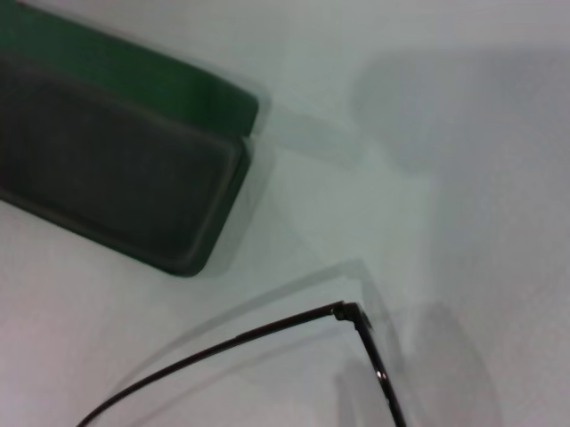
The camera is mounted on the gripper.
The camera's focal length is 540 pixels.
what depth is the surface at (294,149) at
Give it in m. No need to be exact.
Around 0.25 m.
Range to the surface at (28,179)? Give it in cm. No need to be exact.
Approximately 25 cm.
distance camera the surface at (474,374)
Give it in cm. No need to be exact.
It's about 23 cm away.
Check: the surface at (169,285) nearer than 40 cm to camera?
yes
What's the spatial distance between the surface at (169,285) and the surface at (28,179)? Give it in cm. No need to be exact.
The distance is about 8 cm.
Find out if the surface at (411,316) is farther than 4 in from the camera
yes
